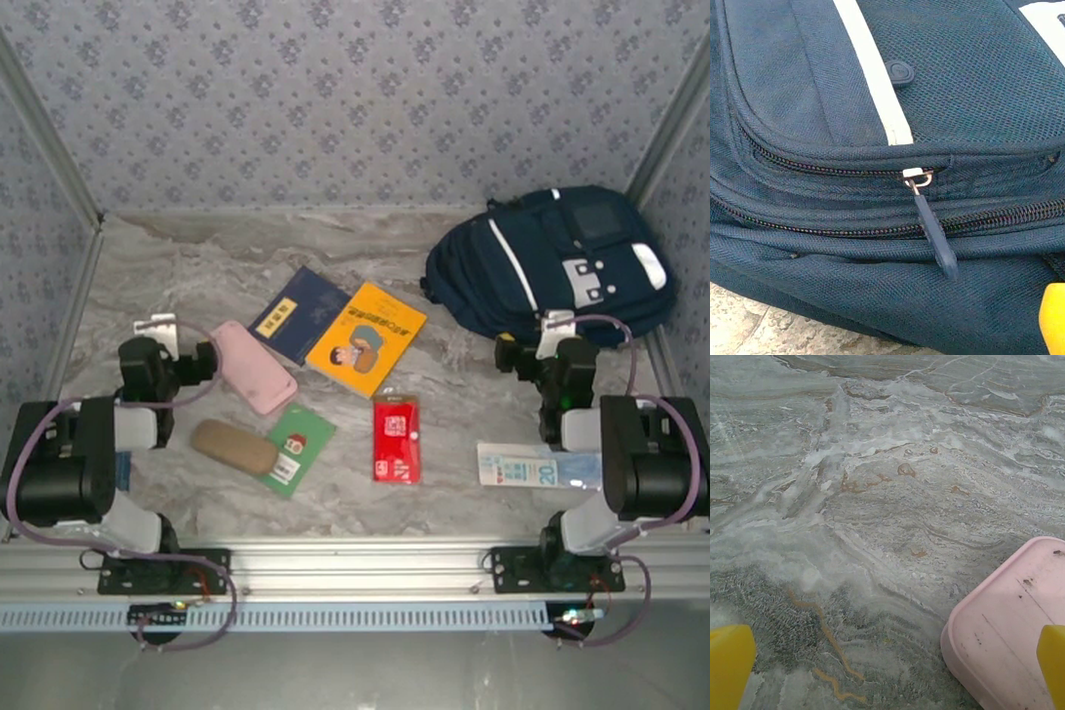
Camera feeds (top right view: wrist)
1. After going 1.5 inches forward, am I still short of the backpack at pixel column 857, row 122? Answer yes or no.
Yes.
